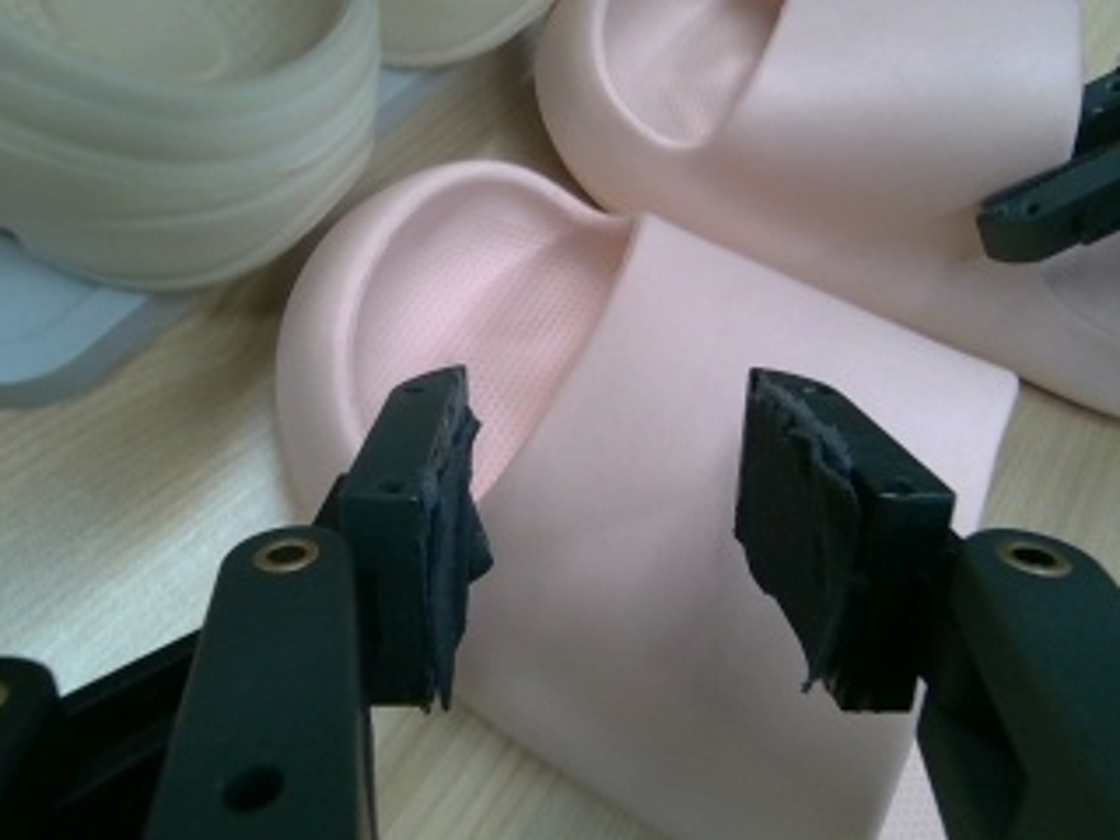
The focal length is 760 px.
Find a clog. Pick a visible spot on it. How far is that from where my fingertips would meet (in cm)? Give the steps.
Where the fingertips would meet: at (600, 433), depth: about 11.2 cm
Clog: at (607, 323), depth: about 13.6 cm
Ahead = object depth - fingertip depth = 13.6 - 11.2 = 2.4 cm
Right of the fingertips: about 0.4 cm
Down from the fingertips: about -1.9 cm
Straight-line distance = sqrt(ahead^2 + right^2 + down^2) = sqrt(2.4^2 + 0.4^2 + (-1.9)^2) = 3.1 cm
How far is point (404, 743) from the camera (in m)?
0.155
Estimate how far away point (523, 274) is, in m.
0.185
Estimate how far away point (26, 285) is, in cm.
16.1
